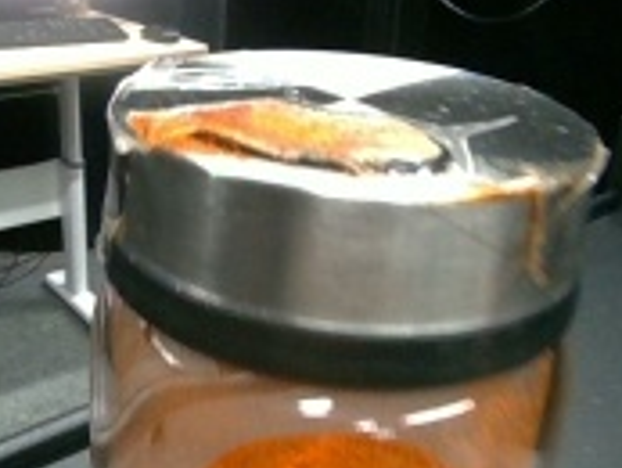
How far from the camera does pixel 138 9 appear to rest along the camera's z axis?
1.73 m

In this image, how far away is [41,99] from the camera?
1.57 metres

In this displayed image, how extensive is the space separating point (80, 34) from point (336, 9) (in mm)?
469

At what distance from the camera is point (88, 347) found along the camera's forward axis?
176.1 cm

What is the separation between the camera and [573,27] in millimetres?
1141

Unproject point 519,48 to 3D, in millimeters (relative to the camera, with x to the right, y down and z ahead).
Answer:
(312, -283, 1212)

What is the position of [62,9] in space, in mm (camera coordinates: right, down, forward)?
(-514, -466, 1537)

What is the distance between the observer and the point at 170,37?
4.631 feet

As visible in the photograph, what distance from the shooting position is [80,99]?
5.209ft

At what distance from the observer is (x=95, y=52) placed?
1.31m

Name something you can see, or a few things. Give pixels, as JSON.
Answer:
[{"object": "jar", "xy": [346, 322]}]

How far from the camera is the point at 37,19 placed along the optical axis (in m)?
1.45
